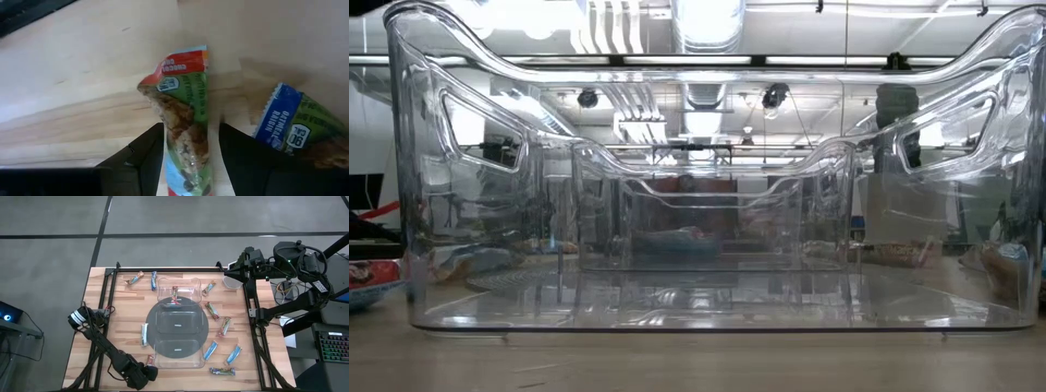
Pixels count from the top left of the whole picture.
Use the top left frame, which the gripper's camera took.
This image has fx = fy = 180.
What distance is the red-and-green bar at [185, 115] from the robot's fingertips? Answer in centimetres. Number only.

1.9

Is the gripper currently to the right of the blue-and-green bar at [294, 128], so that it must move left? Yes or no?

No

